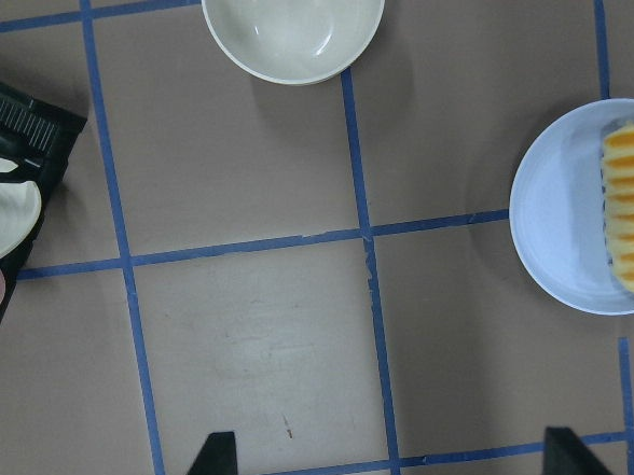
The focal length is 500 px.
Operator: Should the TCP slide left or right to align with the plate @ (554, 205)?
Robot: I'd say right.
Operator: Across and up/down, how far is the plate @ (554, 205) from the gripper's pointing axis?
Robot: It's 185 mm right and 74 mm up.
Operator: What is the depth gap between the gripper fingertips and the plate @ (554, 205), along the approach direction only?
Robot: The plate @ (554, 205) is 336 mm ahead.
